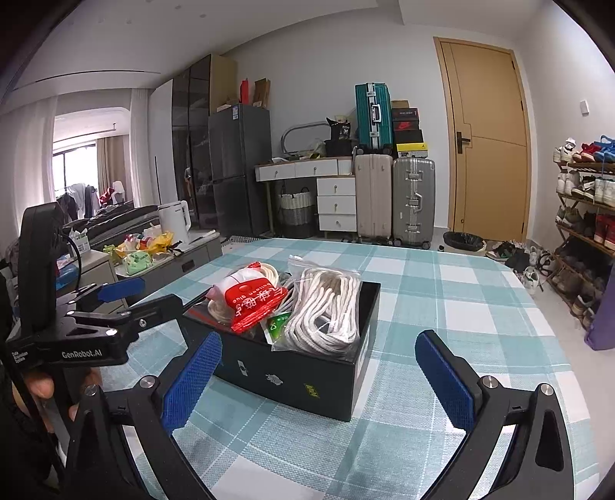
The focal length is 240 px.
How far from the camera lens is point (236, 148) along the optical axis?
2052 millimetres

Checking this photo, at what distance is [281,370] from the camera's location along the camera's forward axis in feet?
0.53

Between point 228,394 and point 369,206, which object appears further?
point 369,206

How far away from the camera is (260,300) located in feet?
0.61

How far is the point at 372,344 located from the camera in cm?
23.9

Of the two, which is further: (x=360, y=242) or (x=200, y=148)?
(x=200, y=148)

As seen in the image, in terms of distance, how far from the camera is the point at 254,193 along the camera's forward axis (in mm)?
2256

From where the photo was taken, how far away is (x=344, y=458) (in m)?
0.13

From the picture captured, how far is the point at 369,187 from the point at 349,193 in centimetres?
17.6

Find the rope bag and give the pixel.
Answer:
[326, 307]

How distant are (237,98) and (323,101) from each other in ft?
3.63

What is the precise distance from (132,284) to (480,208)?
252.8 cm

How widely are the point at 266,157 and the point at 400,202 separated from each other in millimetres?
1522

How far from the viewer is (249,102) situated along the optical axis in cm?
216.7

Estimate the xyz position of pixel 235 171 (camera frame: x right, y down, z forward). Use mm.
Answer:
(-847, -966, 2166)

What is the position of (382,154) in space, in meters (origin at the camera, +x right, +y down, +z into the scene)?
(0.511, -0.907, 1.706)

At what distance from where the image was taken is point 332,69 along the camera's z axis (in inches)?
71.32

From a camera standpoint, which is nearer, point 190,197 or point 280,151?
point 280,151
